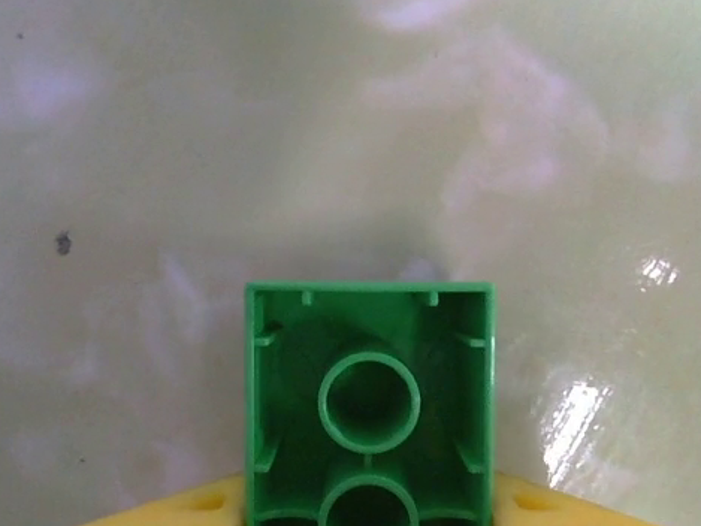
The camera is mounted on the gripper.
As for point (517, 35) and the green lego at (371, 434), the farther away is point (517, 35).
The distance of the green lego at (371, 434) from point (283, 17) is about 6.8 cm.
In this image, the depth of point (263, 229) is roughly 9.7 cm.
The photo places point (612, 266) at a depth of 9.7 cm.
